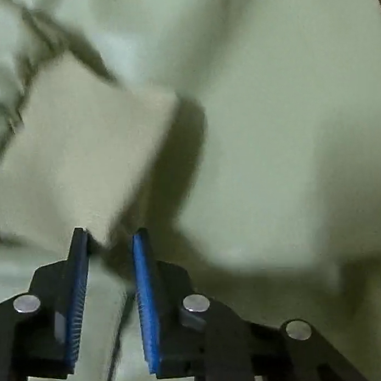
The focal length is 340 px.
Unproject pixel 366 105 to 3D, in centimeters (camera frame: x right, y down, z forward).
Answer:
(8.6, -3.7, 14.3)

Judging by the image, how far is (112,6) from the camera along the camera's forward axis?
147 mm

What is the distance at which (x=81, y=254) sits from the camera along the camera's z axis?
10.1 cm

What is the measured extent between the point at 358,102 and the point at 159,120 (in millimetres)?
95

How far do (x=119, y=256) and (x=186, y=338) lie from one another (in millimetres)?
67

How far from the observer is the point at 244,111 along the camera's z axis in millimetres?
147

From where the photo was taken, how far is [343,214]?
5.31 inches

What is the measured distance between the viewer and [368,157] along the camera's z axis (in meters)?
0.138

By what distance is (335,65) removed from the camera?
14.8cm

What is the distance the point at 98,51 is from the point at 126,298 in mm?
115

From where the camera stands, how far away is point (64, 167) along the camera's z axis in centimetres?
12.3

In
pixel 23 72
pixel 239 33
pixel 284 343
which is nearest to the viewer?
pixel 284 343

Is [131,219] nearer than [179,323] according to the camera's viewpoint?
No

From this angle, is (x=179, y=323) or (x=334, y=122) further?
(x=334, y=122)

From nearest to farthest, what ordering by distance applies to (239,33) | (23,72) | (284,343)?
(284,343), (23,72), (239,33)

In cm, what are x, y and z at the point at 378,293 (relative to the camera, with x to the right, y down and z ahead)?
(10.2, 5.4, 15.3)

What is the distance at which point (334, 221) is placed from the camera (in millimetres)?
135

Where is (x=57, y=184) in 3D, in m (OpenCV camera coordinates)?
(-0.050, -0.002, 0.122)

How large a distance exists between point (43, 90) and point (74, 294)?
0.296ft

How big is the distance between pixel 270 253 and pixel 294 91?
7.1 centimetres

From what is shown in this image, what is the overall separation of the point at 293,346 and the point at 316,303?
89 mm

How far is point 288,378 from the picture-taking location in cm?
6.7

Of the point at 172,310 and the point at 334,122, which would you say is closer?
the point at 172,310
